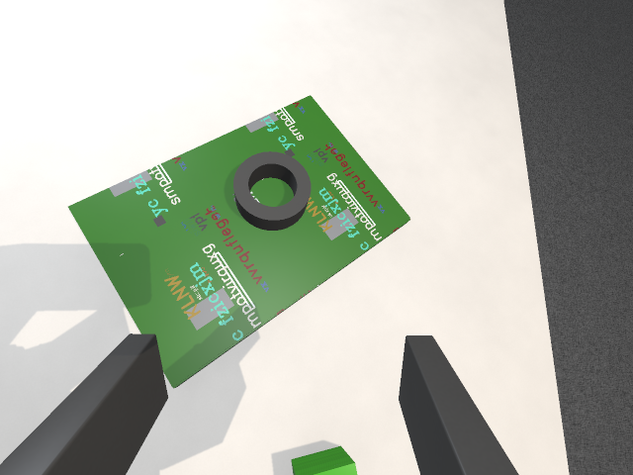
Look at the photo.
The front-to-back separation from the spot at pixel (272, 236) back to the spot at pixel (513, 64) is 1.067 metres.
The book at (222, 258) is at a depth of 0.206 metres.
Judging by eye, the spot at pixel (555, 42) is 1.383 metres from the camera.
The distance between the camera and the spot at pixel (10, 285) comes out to 0.190 metres.
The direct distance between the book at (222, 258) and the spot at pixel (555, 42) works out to 1.836 metres.
